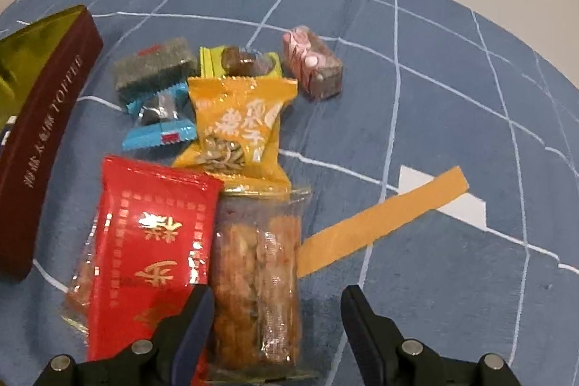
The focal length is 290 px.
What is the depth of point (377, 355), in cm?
7.3
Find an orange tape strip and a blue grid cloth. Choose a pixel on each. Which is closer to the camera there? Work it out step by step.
Orange tape strip: at (356, 232), depth ≈ 15.6 cm
Blue grid cloth: at (440, 89), depth ≈ 20.5 cm
Compare the depths: 15.6 < 20.5
Answer: orange tape strip
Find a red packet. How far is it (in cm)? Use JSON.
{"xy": [156, 213], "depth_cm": 12.3}
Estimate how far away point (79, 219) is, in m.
0.151
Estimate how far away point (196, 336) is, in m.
0.086
